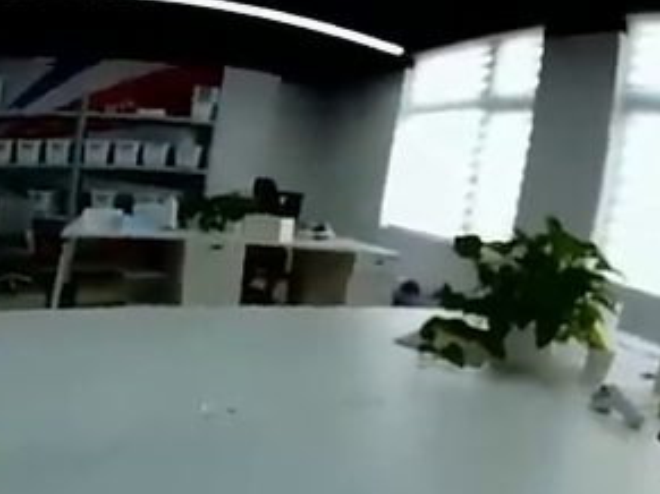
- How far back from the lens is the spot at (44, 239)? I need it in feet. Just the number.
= 15.1
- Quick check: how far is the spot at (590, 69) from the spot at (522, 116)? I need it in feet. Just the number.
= 2.5
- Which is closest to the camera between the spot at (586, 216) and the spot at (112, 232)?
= spot at (586, 216)
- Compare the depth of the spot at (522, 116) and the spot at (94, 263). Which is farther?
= spot at (94, 263)
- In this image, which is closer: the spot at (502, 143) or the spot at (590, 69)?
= spot at (590, 69)
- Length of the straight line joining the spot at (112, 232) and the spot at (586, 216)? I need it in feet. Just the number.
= 9.9
